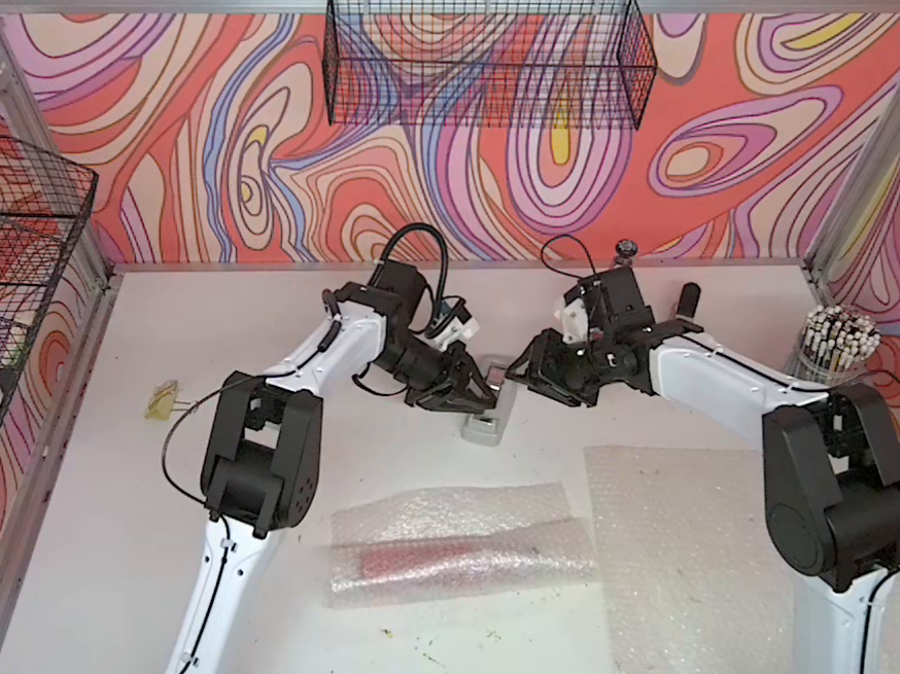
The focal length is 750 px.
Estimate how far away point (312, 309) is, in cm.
83.4
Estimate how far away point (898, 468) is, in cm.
56.2
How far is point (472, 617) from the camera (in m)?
0.872
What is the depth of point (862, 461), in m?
0.593
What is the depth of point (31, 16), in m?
0.942
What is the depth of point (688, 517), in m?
0.949
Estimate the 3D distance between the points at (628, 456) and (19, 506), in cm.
81.6
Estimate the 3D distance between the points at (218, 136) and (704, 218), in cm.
76.1
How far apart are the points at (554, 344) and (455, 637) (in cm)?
35.8
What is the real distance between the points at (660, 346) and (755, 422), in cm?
14.4
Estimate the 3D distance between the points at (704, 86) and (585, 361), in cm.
45.4
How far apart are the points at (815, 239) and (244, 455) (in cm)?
101.0
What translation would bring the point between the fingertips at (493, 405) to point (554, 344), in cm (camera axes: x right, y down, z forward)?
6.6, -8.2, -8.7
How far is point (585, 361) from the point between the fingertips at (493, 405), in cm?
16.9
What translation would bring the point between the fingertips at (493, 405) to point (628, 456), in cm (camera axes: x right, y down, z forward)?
17.9, 6.7, 0.5
